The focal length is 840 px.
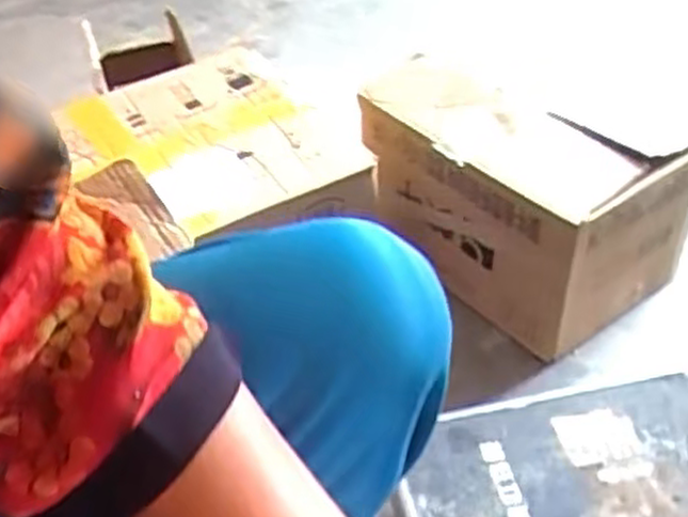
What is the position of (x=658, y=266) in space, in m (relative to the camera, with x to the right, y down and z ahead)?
(0.349, 0.009, 0.934)

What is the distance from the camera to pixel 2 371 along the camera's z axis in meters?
0.264

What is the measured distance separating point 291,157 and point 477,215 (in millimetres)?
205

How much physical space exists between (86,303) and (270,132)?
2.102 feet

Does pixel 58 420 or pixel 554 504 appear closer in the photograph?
pixel 58 420

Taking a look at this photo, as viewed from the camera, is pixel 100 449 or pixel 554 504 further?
pixel 554 504

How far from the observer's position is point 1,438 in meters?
0.283

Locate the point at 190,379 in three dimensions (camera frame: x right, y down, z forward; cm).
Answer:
(-5.2, 4.1, 28.1)

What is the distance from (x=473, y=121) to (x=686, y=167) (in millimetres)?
216

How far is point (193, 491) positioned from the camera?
0.267 metres

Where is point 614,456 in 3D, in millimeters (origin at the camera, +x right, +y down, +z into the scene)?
(230, 168, 714)

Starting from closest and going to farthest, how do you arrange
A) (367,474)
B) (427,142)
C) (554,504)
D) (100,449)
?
(100,449)
(367,474)
(554,504)
(427,142)

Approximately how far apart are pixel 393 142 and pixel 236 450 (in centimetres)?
69.5

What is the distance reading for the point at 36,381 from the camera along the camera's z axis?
284 mm

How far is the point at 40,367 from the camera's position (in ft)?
0.928

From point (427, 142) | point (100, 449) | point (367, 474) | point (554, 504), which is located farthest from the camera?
point (427, 142)

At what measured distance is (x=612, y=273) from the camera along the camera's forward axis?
87.7 centimetres

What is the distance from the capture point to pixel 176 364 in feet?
0.913

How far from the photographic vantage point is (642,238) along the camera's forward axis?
879mm

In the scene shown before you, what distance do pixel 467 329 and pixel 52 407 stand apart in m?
0.728

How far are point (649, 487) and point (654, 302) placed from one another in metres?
0.308

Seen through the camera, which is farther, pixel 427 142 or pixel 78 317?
pixel 427 142

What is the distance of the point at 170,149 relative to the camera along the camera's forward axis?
2.928 ft
